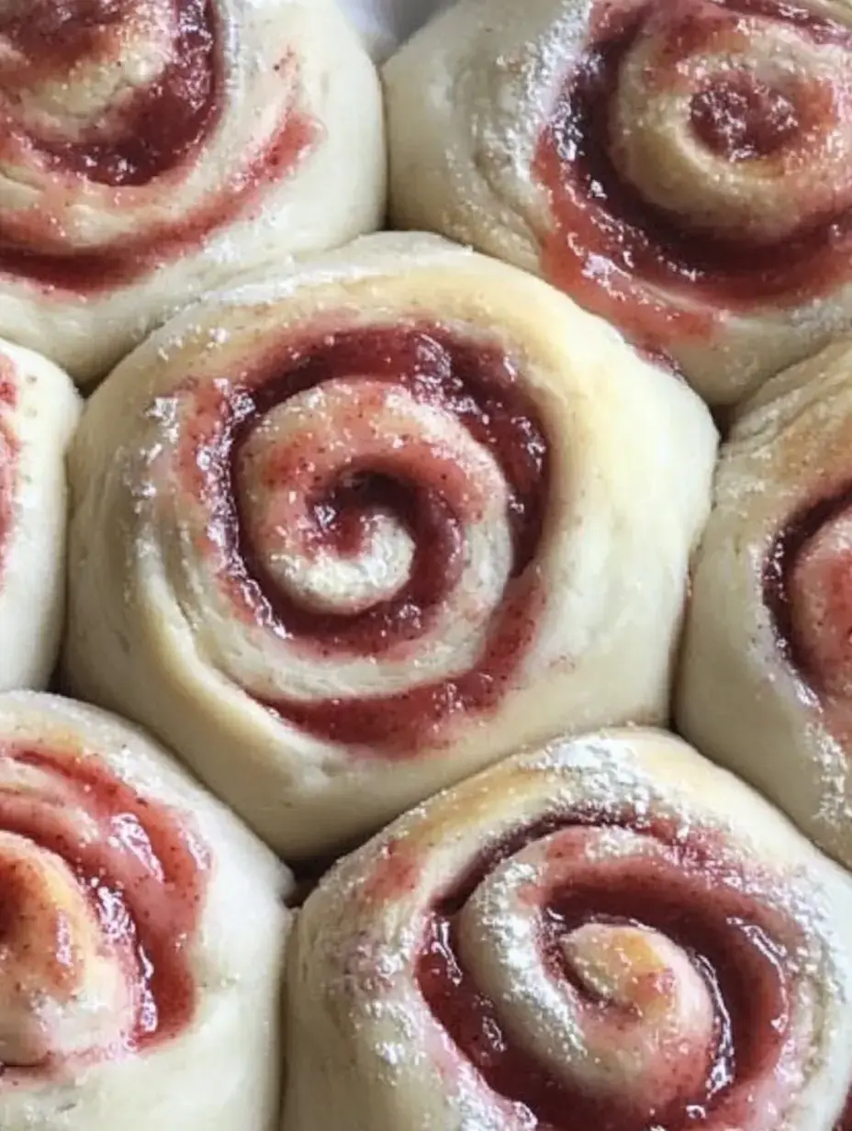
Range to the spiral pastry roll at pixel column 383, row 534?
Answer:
12.5 inches
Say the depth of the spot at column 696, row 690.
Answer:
12.9 inches
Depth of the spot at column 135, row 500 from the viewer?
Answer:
12.8 inches
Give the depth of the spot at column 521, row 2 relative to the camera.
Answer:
14.1 inches
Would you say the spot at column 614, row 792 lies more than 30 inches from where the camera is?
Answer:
no
